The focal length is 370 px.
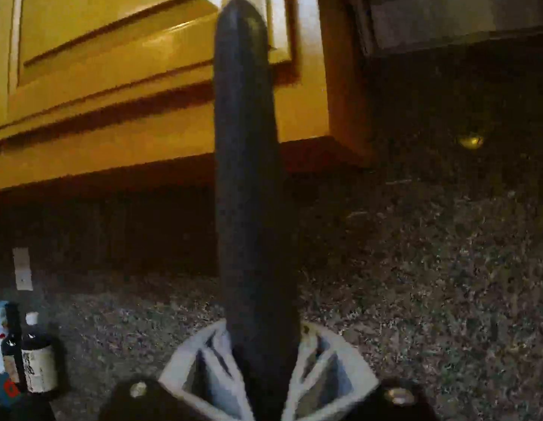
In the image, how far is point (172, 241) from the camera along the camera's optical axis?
688 mm

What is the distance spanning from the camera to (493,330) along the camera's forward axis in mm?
481

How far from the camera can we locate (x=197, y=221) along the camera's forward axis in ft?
2.180

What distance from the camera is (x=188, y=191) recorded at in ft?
2.200

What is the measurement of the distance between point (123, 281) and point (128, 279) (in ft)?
0.051

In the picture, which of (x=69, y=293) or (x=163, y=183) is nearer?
(x=163, y=183)

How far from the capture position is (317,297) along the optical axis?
1.901 ft

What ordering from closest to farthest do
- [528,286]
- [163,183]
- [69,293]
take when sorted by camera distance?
[528,286]
[163,183]
[69,293]

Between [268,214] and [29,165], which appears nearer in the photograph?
[268,214]

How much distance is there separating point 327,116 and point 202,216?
420mm

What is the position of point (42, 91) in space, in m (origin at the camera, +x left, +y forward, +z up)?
(0.256, 0.384, 0.134)

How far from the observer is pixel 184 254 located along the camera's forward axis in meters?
0.678

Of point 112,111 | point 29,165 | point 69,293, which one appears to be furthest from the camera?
point 69,293

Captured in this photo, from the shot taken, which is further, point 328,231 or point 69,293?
point 69,293

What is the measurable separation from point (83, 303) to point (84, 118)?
55.6 cm

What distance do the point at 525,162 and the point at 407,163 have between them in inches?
6.21

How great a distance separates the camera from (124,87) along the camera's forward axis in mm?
338

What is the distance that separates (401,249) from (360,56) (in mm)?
278

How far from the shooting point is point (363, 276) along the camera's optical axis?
0.551 m

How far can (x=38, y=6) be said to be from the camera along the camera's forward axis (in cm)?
39.4

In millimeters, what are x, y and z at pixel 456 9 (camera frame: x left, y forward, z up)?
(-235, 433, 254)

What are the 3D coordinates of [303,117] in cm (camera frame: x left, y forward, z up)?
(-2.6, 29.2, 7.5)

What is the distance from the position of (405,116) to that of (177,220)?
1.421 feet
